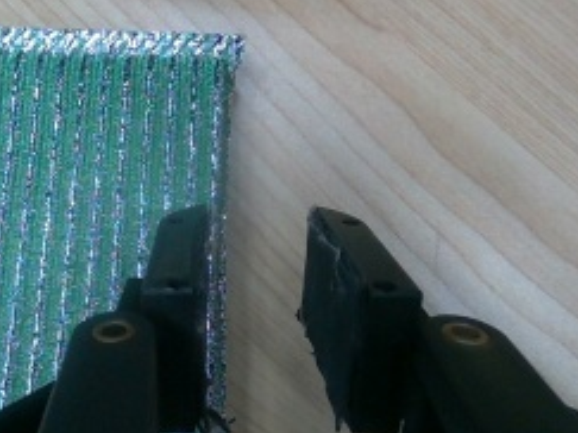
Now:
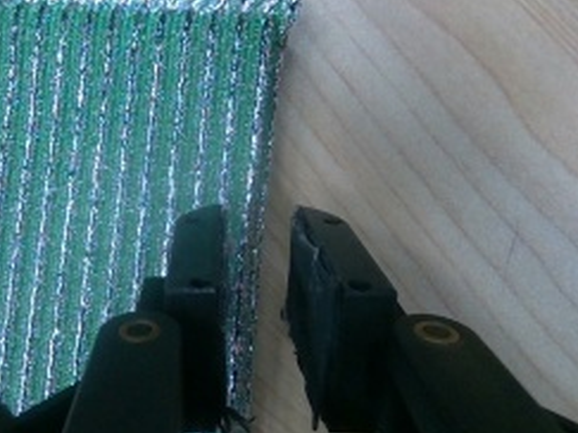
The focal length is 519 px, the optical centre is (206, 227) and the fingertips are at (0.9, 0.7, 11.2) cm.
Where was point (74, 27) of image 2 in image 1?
[49, 69]
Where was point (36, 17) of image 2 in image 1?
[14, 62]
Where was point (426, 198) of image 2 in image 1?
[362, 208]
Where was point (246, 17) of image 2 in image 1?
[200, 59]
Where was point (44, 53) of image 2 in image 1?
[21, 91]
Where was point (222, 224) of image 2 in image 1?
[203, 224]
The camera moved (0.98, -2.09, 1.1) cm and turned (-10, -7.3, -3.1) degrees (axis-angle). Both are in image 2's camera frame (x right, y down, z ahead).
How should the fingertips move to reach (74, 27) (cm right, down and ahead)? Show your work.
Match in image 1: (49, 69)
Lens distortion: small
Without the rotation = (49, 69) rotated by (10, 7.3, 3.1) degrees = (122, -37)
Disparity in y = -37 - 27 = -64 px
Pixels from centre = -37 - 227 = -264 px
Depth = (focal length * move down - pixels from centre * move ahead) / disparity = (519 * (-2.09) - (-264) * 1.1) / (-64) = (-1084.71 - (-290.4)) / (-64) = -794.31 / (-64) = 12.4 cm
Right of the camera = (x - centre x) * depth / focal length = (74 - 206) * 12.4 / 519 = -3.2 cm
Down from the camera = (y - centre y) * depth / focal length = (27 - 227) * 12.4 / 519 = -4.8 cm
From the fingertips = (right, down, depth) - fingertips = (-3.2, -4.8, 12.4) - (0.9, 0.7, 11.2) = (-4.1, -5.5, 1.2) cm
Would closing now pinch that exact spot? no
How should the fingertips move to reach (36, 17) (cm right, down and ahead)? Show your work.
Match in image 1: (14, 62)
Lens distortion: small
Without the rotation = (14, 62) rotated by (10, 7.3, 3.1) degrees = (87, -45)
Disparity in y = -45 - 17 = -62 px
Pixels from centre = -45 - 227 = -272 px
Depth = (focal length * move down - pixels from centre * move ahead) / disparity = (519 * (-2.09) - (-272) * 1.1) / (-62) = (-1084.71 - (-299.2)) / (-62) = -785.51 / (-62) = 12.7 cm
Right of the camera = (x - centre x) * depth / focal length = (36 - 206) * 12.7 / 519 = -4.2 cm
Down from the camera = (y - centre y) * depth / focal length = (17 - 227) * 12.7 / 519 = -5.1 cm
From the fingertips = (right, down, depth) - fingertips = (-4.2, -5.1, 12.7) - (0.9, 0.7, 11.2) = (-5.1, -5.8, 1.5) cm
Would closing now pinch that exact spot? no
